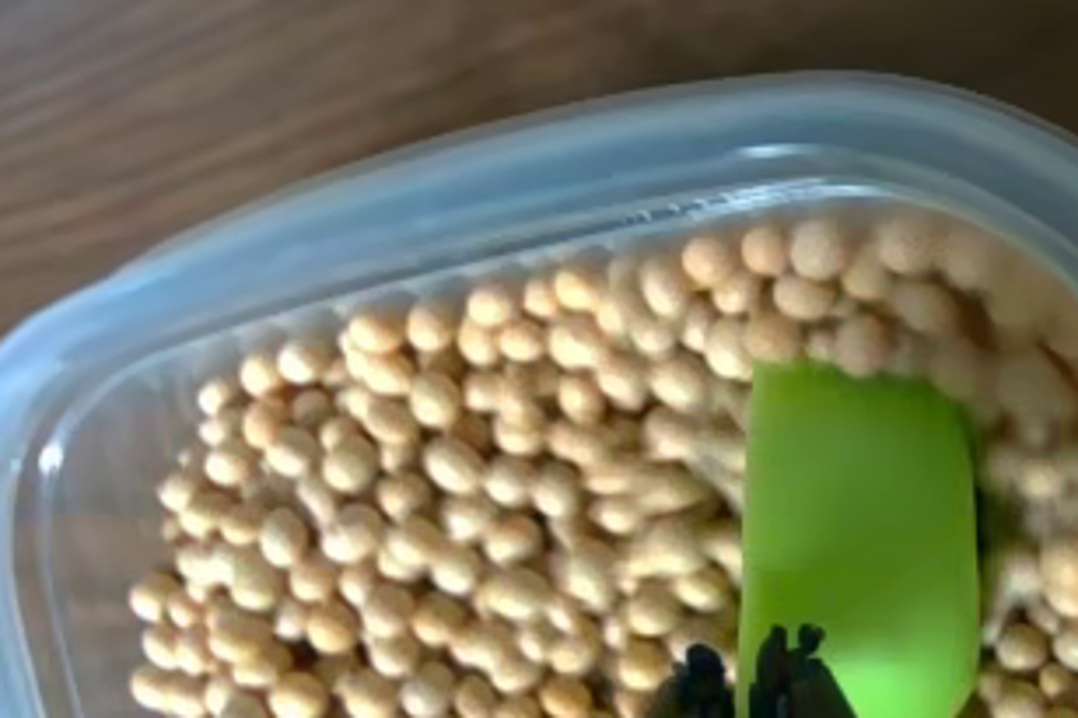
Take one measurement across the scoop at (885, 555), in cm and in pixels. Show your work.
Actual span ~ 2.3 cm
Edge pixels: (742, 551), (973, 559)
Span in the image = sqrt((973 - 742)**2 + (559 - 551)**2) = 231 px
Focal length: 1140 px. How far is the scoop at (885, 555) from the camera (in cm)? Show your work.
Distance from the camera = focal length * actual span / span in the image = 1140 * 2.3 / 231 = 11.4 cm
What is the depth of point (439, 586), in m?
0.141
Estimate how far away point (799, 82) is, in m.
0.169
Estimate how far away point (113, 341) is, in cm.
13.3
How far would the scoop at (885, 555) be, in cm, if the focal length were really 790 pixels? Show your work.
Distance from the camera = focal length * actual span / span in the image = 790 * 2.3 / 231 = 7.9 cm
